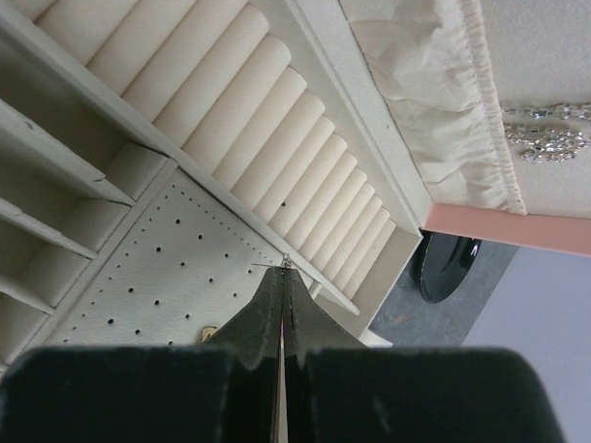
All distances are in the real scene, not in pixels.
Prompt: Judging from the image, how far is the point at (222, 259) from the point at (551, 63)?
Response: The Euclidean distance from the point at (222, 259) to the point at (551, 63) measures 140 mm.

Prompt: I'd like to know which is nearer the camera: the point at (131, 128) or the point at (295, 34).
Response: Weighing the point at (131, 128) against the point at (295, 34) for camera distance, the nearer is the point at (131, 128).

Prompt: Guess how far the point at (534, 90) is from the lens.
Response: The distance from the camera to the point at (534, 90) is 146 mm.

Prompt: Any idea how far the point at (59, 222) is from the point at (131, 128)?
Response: The point at (59, 222) and the point at (131, 128) are 50 mm apart.

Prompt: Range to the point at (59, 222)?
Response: From the lens, the point at (59, 222) is about 136 mm away.

